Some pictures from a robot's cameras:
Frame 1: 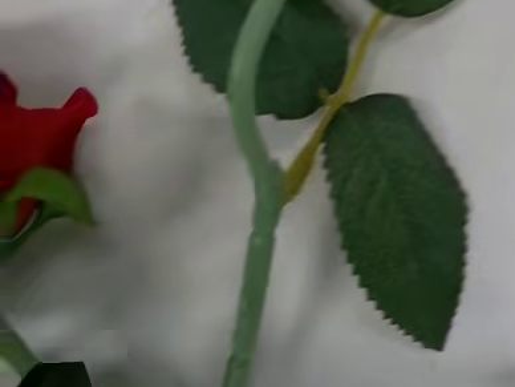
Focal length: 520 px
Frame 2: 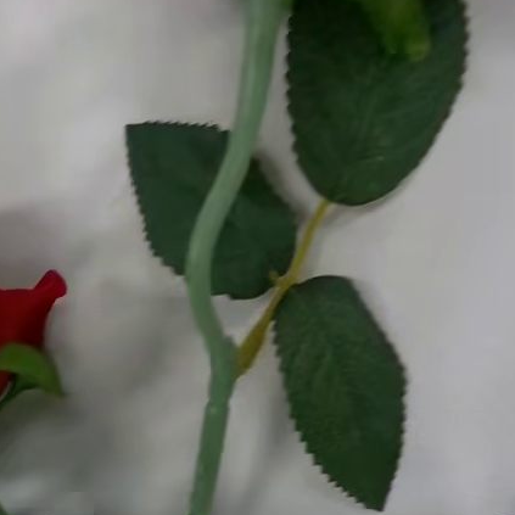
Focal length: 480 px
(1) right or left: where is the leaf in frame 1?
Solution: right
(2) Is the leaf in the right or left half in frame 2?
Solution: right
